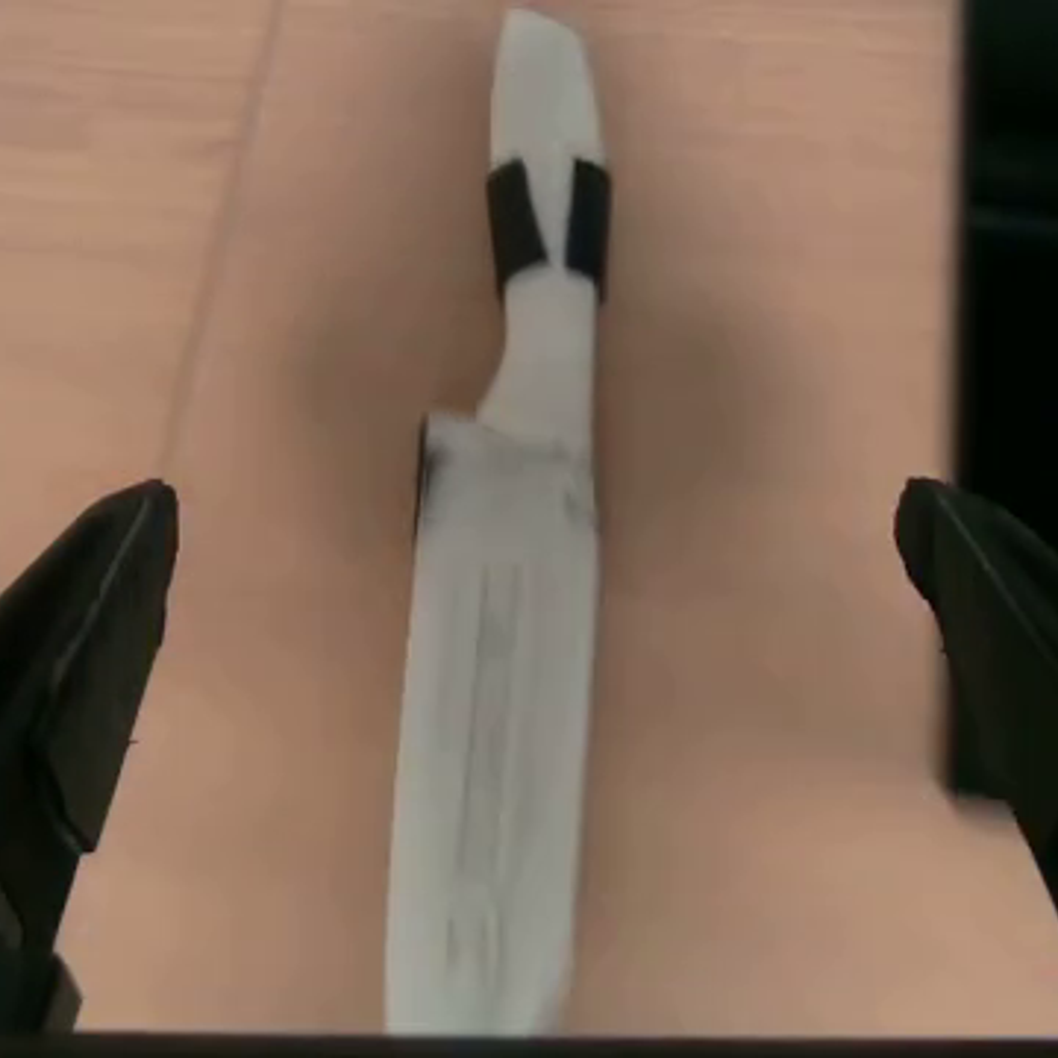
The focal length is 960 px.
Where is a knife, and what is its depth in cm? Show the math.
Pixel: (506, 648)
Opposite edges: (419, 520), (595, 532)
Size in pixels = sqrt((595 - 419)**2 + (532 - 520)**2) = 176 px
Actual size ~ 4.4 cm
Distance from the camera = focal length * actual size / size in pixels = 960 * 4.4 / 176 = 24.0 cm
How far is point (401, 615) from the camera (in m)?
0.24
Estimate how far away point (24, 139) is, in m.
0.29
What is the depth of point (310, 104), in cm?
29.4
